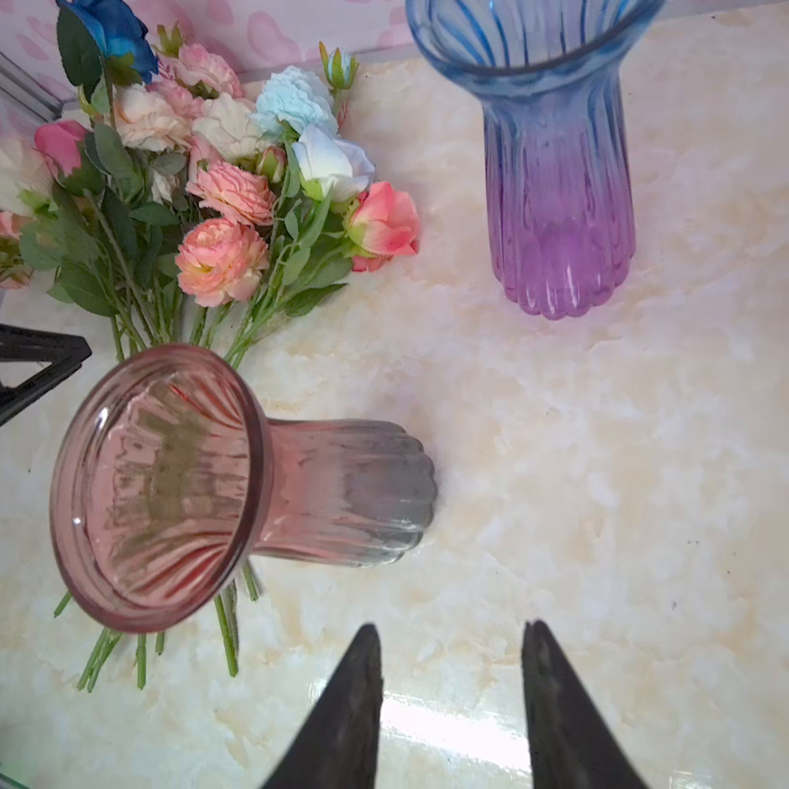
(1) relative to the peach-pink rose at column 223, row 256, is the peach-pink bloom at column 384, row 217 left or right in the picture?
Solution: right
(2) Is the peach-pink bloom narrow enough for the fingers, given they open to 150 millimeters?
Solution: yes
(3) Where the pink vase is the reference, is the peach-pink bloom right or left of it in the photo?
Solution: right
(4) Is the pink vase farther from the camera than the peach-pink rose? Answer farther if so, closer if not.
Solution: closer
(5) Compared to the peach-pink rose, which way vertically is the pink vase in the image, down or up?
Solution: down
